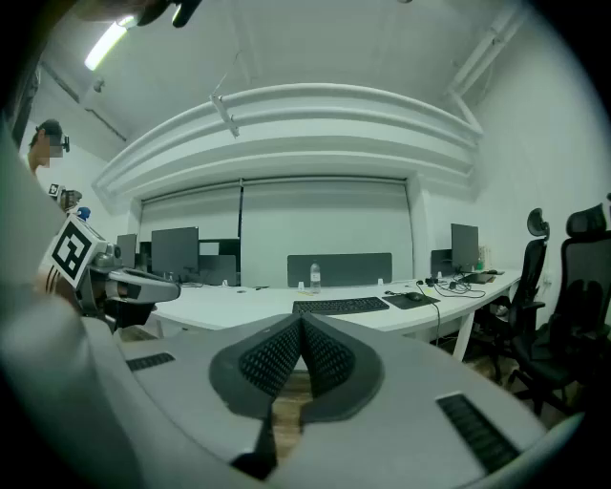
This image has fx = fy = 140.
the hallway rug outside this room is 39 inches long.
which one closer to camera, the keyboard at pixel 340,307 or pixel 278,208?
the keyboard at pixel 340,307
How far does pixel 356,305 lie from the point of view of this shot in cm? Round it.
about 63 centimeters
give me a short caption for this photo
a gripper faces a white office desk in a pale room.
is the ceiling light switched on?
yes, it's on
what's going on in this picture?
a wide fisheye view past a gripper's dark jaws shows white desks with monitors, a keyboard, a mouse and a bottle, with black office chairs on the right and a person in a cap at the left edge.
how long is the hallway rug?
39 inches
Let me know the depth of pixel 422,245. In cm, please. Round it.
about 117 centimeters
